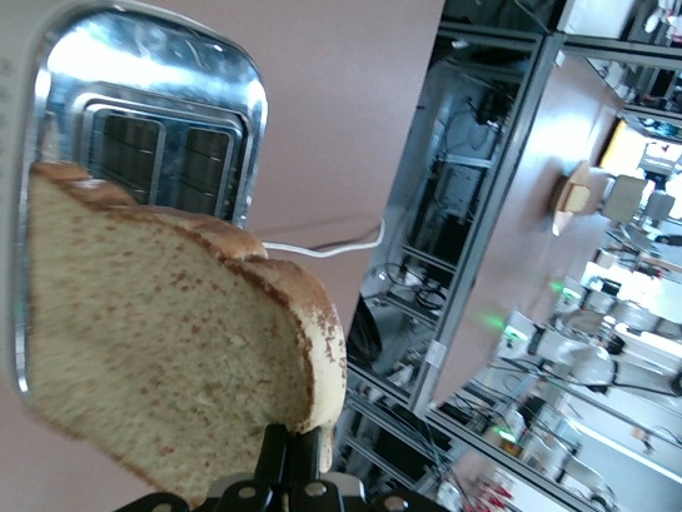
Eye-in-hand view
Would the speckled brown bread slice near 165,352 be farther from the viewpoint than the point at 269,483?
Yes

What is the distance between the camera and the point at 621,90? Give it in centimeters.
198 cm or so.

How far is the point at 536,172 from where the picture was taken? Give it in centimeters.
152 cm or so.

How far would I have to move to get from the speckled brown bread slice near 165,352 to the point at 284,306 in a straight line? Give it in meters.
I'd say 0.06 m.

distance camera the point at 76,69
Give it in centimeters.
Approximately 23 cm.

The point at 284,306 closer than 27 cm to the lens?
Yes

